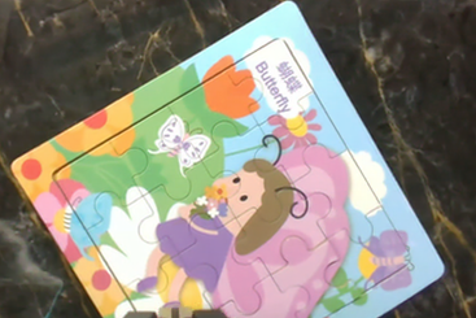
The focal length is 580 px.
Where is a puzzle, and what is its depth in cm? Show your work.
Pixel: (215, 195)
Endpoints: (93, 300), (369, 138)
Size in pixels = sqrt((369 - 93)^2 + (300 - 138)^2) = 320 px
True size ≈ 14.6 cm
Depth = focal length * true size / size in pixels = 580 * 14.6 / 320 = 26.5 cm
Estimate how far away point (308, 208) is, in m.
0.27
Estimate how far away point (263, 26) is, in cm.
26.5
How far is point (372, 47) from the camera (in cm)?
27.4
